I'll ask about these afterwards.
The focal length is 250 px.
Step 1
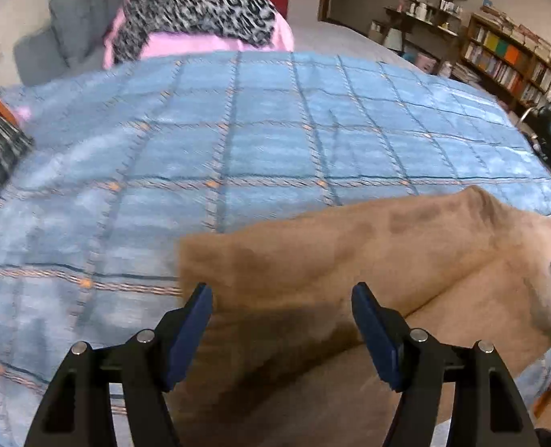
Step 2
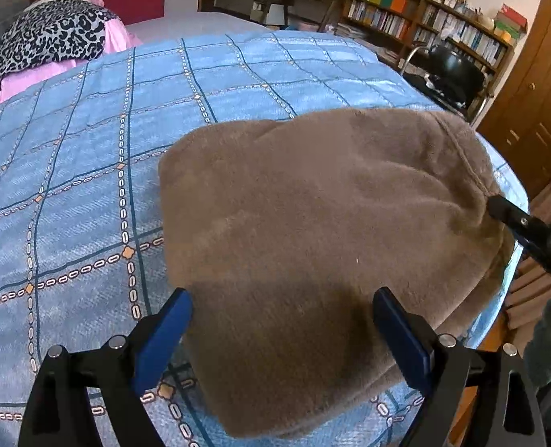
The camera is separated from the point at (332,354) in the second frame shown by 0.104 m.
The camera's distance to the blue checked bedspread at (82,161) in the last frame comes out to 0.262 m.
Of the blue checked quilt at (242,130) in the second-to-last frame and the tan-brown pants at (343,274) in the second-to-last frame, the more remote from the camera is the blue checked quilt.
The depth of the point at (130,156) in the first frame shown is 0.298 m.
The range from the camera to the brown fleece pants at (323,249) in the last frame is 0.133 m.
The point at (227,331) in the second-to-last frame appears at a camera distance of 0.160 m.
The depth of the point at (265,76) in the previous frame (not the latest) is 0.474 m.
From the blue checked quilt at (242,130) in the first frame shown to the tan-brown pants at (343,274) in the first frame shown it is 0.266 m.
